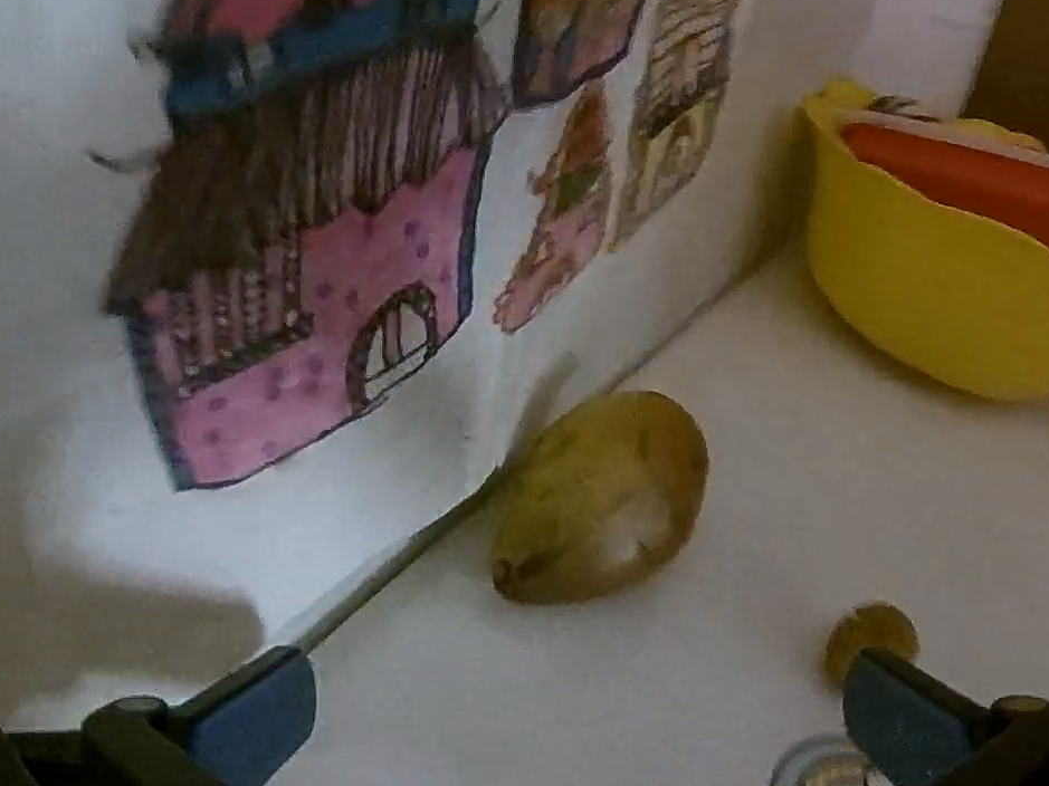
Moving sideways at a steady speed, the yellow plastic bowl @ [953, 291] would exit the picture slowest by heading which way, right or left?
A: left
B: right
A
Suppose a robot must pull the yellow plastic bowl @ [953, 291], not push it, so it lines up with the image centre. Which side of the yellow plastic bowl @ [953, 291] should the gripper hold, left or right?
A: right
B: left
B
